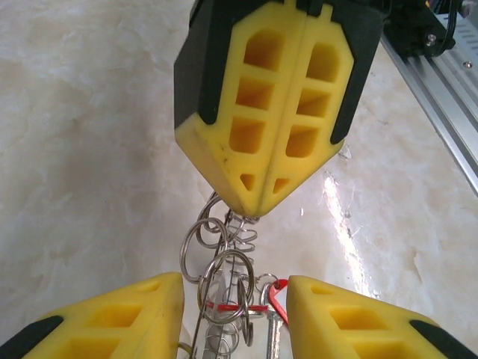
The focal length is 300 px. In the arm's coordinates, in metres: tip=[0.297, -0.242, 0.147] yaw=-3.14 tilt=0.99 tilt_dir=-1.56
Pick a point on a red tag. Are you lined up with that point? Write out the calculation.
Red tag: pixel (278, 291)
Going straight down, the gripper lands at: (235, 324)
Error right in the image ≈ 0.032 m
Error up in the image ≈ 0.023 m
Image right, in the arm's axes = (cos(yaw), sin(yaw)) = (cos(-3.14), sin(-3.14)) = (-1.000, -0.002)
Image up, in the arm's axes = (-sin(yaw), cos(yaw)) = (0.002, -1.000)
Move = error right × image right + error up × image up = 0.032 × (-1.000, -0.002) + 0.023 × (0.002, -1.000) = (-0.032, -0.023) m
Goal = tip + move = (0.297, -0.242) + (-0.032, -0.023) = (0.265, -0.265) m
Distance to move = √((-0.032)² + (-0.023)²) = 0.039 m
Lined up (within 0.02 m)? 0.039 ≥ 0.02, so no
